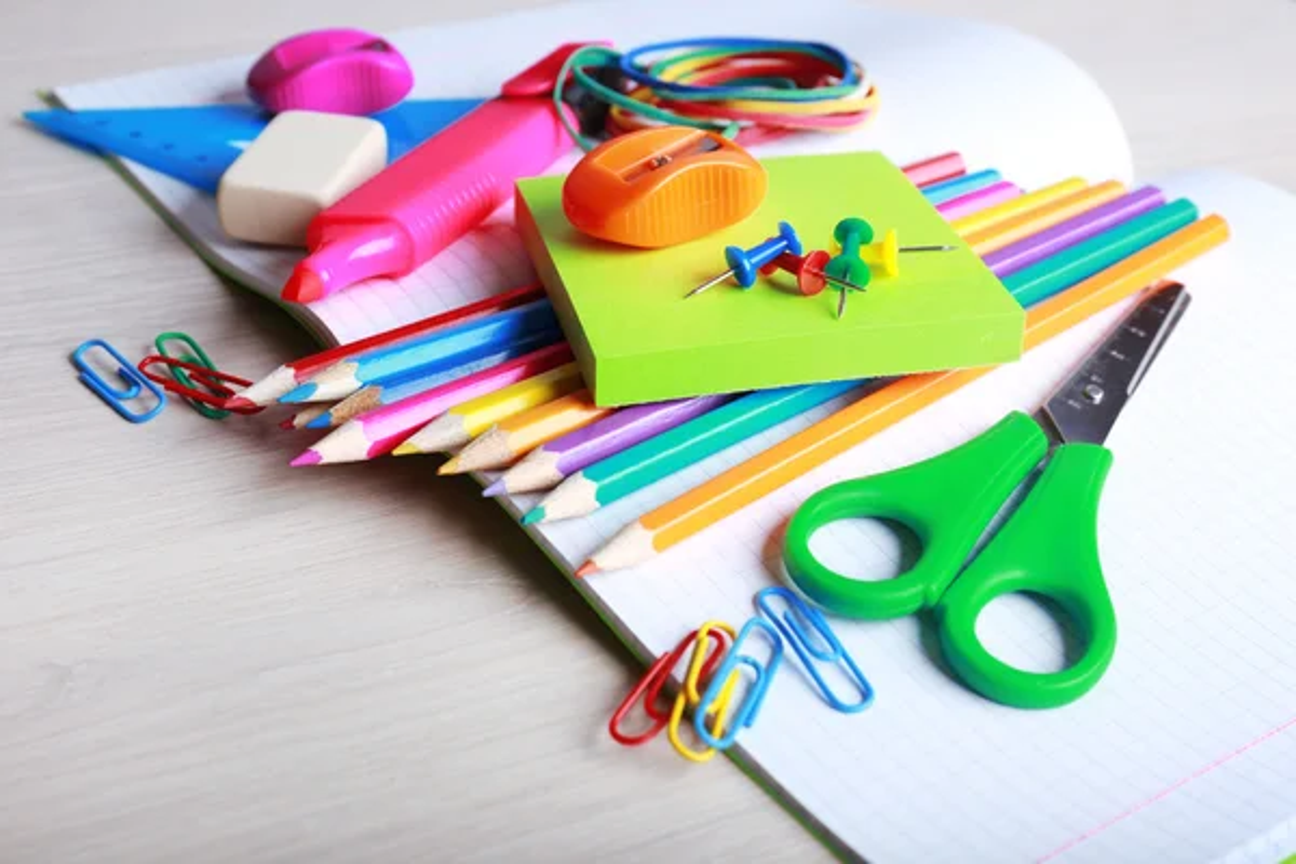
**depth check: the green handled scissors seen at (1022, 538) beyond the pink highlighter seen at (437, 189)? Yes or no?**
no

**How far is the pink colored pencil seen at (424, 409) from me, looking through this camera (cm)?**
49.8 centimeters

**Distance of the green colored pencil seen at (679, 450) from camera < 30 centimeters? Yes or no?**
no

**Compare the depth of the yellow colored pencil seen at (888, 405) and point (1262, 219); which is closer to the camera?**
the yellow colored pencil seen at (888, 405)

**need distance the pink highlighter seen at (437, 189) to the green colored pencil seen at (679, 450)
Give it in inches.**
4.6 inches

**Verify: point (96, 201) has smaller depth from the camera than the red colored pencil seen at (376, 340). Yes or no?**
no

